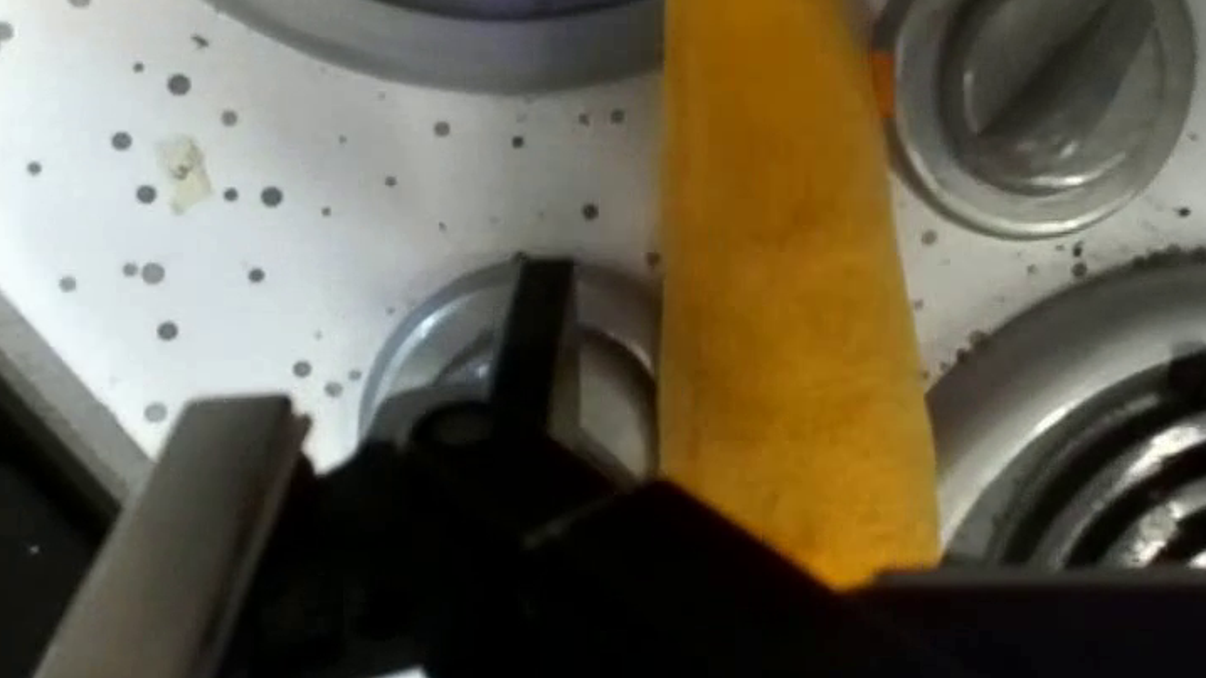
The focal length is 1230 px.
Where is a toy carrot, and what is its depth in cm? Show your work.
Position in the image: (784, 227)
Edges: (659, 216), (893, 202)
Size in the image = √((893 − 659)² + (216 − 202)²) = 234 px
Actual size ≈ 3.1 cm
Depth = focal length × actual size ÷ size in the image = 1230 × 3.1 ÷ 234 = 16.3 cm
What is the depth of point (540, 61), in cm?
17.8
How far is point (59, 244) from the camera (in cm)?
17.3
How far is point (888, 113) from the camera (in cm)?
19.1
